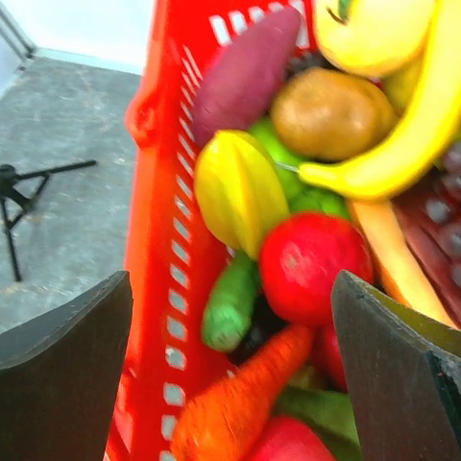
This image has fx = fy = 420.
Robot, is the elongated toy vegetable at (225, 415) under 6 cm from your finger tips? No.
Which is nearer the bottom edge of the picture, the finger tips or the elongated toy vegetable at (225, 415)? The elongated toy vegetable at (225, 415).
